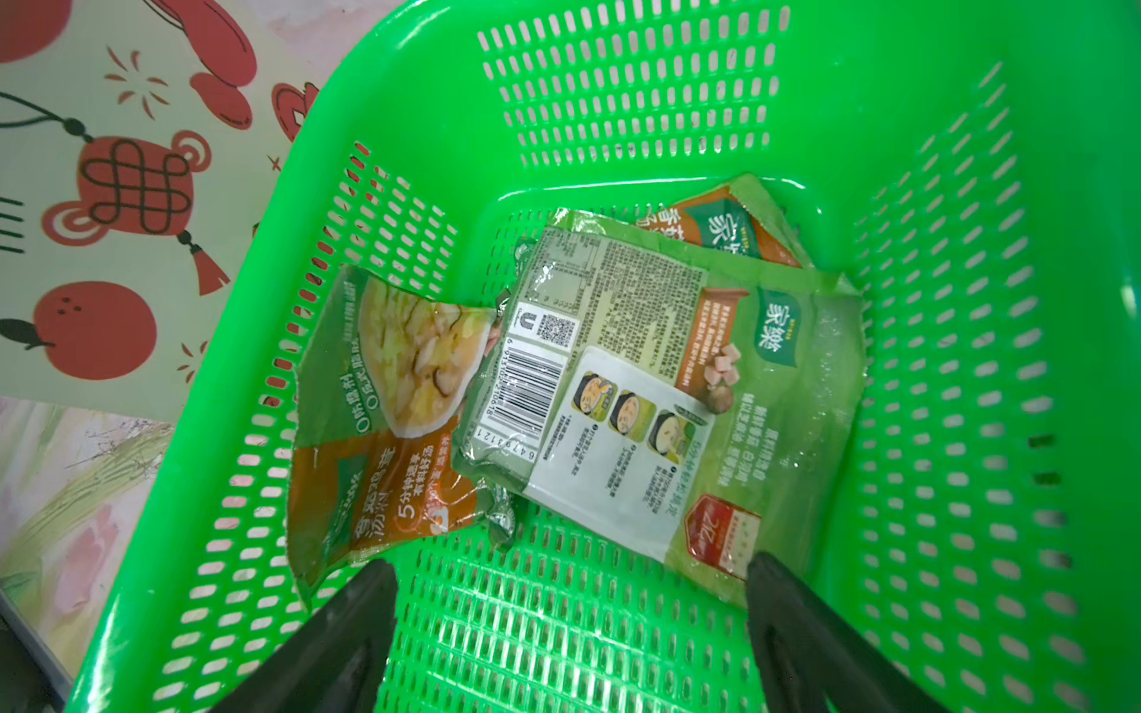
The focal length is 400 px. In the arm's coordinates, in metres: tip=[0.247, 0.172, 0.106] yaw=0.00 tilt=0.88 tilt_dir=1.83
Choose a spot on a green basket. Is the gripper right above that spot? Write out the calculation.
Green basket: pixel (927, 185)
Going straight down, the gripper lands at: (623, 553)
Gap right in the image ≈ 0.114 m
Gap up in the image ≈ 0.107 m
Image right, in the arm's axes = (cos(yaw), sin(yaw)) = (cos(0.00), sin(0.00)) = (1.000, 0.000)
Image up, in the arm's axes = (-sin(yaw), cos(yaw)) = (0.000, 1.000)
Move = gap right × image right + gap up × image up = 0.114 × (1.000, 0.000) + 0.107 × (0.000, 1.000) = (0.114, 0.107) m
Goal = tip + move = (0.247, 0.172) + (0.114, 0.107) = (0.361, 0.279) m
Distance to move = √(0.114² + 0.107²) = 0.156 m
Lined up (within 0.02 m)? 0.156 ≥ 0.02, so no
